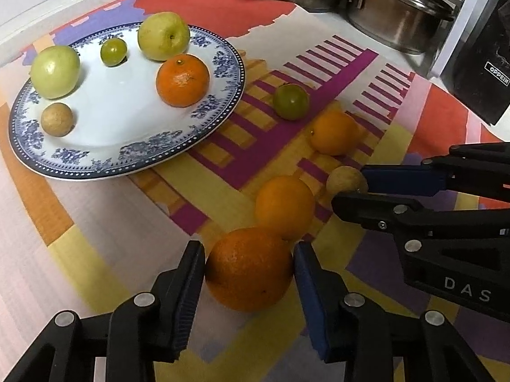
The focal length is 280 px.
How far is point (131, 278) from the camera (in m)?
0.134
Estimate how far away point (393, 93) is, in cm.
25.9
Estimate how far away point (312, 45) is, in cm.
29.5
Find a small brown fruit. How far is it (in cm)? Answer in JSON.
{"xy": [344, 179], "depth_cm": 15.8}
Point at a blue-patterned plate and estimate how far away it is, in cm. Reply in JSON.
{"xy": [126, 161], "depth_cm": 16.2}
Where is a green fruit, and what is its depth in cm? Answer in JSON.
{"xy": [290, 101], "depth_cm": 19.8}
